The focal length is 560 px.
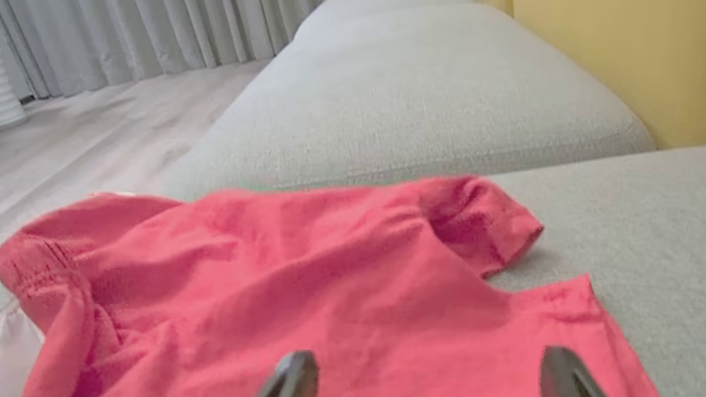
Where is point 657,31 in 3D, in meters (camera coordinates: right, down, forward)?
(0.326, -0.179, 0.609)

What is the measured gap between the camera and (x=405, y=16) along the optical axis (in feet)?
4.237

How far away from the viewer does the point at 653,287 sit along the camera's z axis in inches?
9.24

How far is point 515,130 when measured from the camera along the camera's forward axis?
58.1 centimetres

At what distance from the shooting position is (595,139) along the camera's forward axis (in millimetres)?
566

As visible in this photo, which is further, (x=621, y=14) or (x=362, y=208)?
(x=621, y=14)

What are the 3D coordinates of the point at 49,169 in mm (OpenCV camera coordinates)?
(-1110, -93, 2252)

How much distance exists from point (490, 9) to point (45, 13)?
10.430 feet

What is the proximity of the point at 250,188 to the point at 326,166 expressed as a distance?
0.267 ft

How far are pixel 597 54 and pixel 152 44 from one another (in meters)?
3.342

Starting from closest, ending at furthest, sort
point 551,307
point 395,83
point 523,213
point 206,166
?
1. point 551,307
2. point 523,213
3. point 206,166
4. point 395,83

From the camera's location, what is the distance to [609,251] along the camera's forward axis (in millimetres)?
269

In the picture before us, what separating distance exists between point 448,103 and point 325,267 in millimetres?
460

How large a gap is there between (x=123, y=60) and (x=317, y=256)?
151.81 inches

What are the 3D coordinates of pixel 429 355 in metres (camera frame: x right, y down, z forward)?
(0.028, 0.059, 0.204)

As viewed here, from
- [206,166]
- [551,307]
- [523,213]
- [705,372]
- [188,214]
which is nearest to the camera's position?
[705,372]

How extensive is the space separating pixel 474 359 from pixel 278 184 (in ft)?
1.393

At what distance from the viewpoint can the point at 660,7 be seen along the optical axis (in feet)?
1.981

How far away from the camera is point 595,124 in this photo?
57.9 centimetres

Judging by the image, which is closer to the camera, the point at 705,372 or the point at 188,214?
the point at 705,372

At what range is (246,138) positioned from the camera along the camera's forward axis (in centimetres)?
68.4

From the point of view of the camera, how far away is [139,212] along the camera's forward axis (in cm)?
35.6
